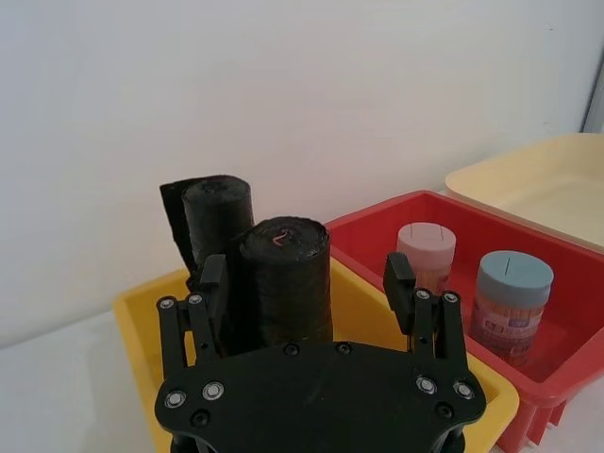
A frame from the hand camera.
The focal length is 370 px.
Question: Is it the case that point (72,24) is closer to the camera than the taller roll seen at (214,212)? Write 1 for yes and 0 for no.
Answer: 0

Question: Checking: how far is point (277,42) from my camera right now? Use millimeters. Just the number.
Answer: 387

Question: what depth is point (493,408) at
Use millimeters. Just the number.
Answer: 197

Question: depth from camera for point (414,268)
Use millimeters. Just the number.
Answer: 328

